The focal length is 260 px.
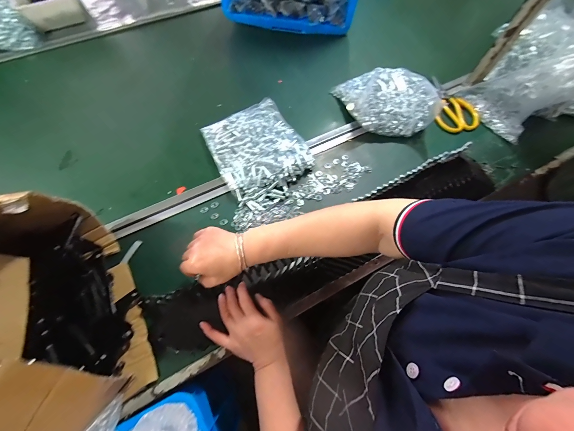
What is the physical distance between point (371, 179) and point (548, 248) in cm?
39.9

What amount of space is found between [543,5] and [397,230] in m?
0.71

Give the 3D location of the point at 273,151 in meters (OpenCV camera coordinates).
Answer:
(-0.029, -0.140, 0.558)

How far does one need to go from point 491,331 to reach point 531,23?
886 millimetres

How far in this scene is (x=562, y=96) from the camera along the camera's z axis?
1.829ft

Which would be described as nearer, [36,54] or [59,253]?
[59,253]

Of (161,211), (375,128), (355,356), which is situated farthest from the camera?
(375,128)

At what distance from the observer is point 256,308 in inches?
17.06

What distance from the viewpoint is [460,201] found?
0.30 m

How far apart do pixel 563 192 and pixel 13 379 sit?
1.59 meters

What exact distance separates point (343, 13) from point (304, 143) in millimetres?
475

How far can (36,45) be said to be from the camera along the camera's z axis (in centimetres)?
73.4

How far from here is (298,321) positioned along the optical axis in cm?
47.3

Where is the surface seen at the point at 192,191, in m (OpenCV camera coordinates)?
(-0.203, -0.052, 0.553)

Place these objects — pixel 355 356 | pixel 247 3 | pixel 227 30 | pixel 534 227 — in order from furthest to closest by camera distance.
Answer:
pixel 227 30, pixel 247 3, pixel 355 356, pixel 534 227

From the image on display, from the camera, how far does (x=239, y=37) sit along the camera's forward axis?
803 mm

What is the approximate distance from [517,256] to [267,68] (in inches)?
28.83

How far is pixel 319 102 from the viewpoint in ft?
2.23

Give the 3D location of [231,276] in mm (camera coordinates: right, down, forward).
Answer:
(-82, 89, 380)

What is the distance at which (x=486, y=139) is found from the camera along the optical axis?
634 mm

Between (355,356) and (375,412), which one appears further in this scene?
(355,356)

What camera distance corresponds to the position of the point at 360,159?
1.979 ft
